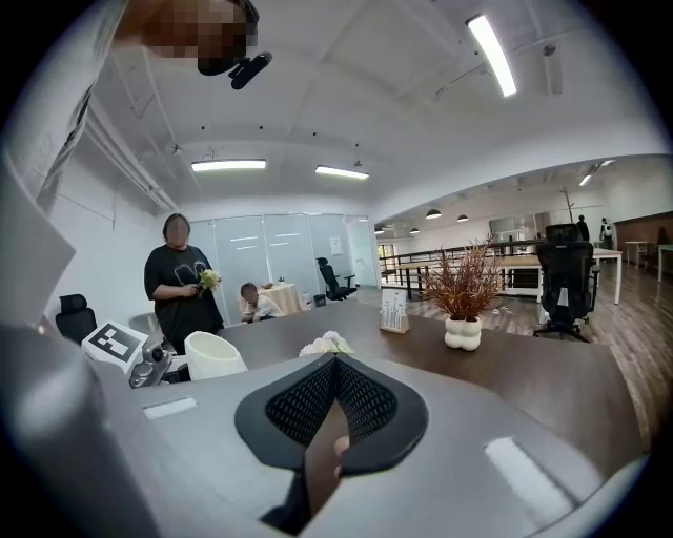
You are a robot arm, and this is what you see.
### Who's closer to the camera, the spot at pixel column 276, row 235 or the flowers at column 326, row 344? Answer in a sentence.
Of the spot at pixel column 276, row 235 and the flowers at column 326, row 344, nearest the camera position is the flowers at column 326, row 344.

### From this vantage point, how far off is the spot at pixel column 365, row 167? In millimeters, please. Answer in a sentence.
The z-distance from the camera to the spot at pixel column 365, row 167 is 3748 millimeters.

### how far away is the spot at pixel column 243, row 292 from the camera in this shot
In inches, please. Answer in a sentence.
The distance from the camera to the spot at pixel column 243, row 292 is 77.5 inches.

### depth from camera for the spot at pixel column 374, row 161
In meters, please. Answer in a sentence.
The distance from the camera to the spot at pixel column 374, row 161 is 3.551 meters.

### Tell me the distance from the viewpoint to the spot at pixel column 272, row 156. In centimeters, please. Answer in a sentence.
The distance between the lens and the spot at pixel column 272, row 156 is 280.9 centimeters.

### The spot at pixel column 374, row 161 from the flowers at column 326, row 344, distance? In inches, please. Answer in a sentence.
Measured point to point, the spot at pixel column 374, row 161 and the flowers at column 326, row 344 are 178.6 inches apart.

